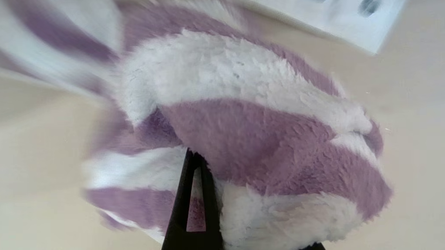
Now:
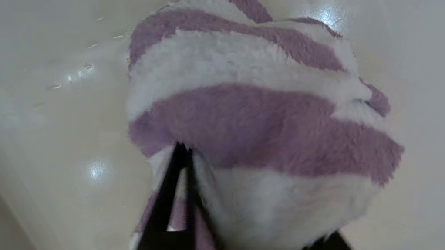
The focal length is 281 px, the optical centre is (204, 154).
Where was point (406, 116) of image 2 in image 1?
out of view
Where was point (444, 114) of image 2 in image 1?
out of view
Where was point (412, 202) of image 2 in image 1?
out of view
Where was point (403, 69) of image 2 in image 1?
out of view
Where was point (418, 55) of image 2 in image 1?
out of view
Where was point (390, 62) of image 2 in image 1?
out of view
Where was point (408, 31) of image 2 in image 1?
out of view
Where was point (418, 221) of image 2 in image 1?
out of view
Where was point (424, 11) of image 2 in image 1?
out of view
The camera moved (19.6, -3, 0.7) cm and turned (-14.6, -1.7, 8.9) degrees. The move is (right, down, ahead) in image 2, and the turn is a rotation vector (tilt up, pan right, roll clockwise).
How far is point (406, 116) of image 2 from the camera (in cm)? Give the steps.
Same point in image 1: out of view, so can't triangulate
Depth by eye ~ 18.7 cm
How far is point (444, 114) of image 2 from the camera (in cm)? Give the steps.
Same point in image 1: out of view, so can't triangulate
Depth by eye ~ 18.6 cm
